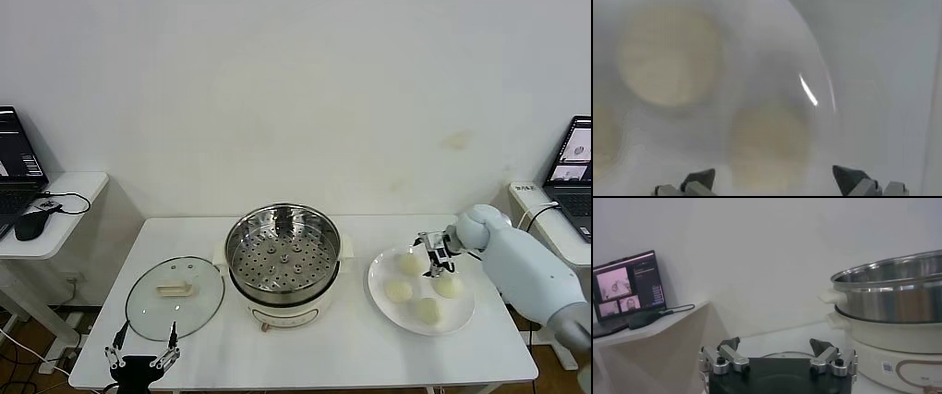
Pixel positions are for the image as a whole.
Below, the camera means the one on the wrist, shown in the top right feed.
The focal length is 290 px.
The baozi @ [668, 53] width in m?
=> 0.082
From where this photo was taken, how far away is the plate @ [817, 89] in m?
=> 0.282
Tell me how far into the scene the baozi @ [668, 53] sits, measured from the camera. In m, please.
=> 0.238
